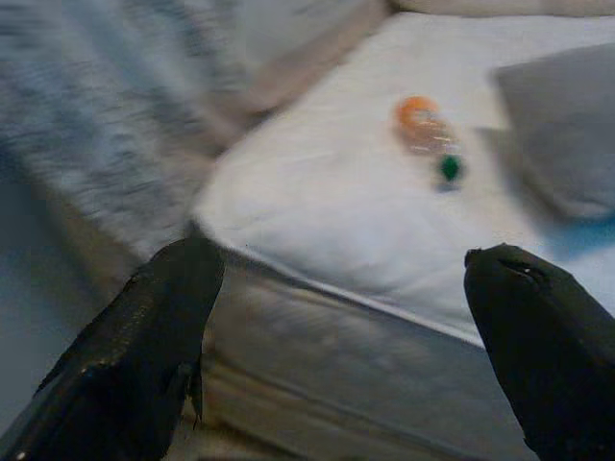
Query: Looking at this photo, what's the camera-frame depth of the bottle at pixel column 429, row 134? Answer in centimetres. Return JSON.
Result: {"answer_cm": 51.7}
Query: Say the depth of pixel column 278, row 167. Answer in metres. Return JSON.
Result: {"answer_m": 0.548}
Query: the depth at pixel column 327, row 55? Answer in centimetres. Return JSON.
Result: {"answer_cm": 94.7}
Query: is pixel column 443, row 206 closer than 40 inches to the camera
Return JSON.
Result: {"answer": true}
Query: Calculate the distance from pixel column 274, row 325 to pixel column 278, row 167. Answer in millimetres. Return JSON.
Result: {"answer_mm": 217}
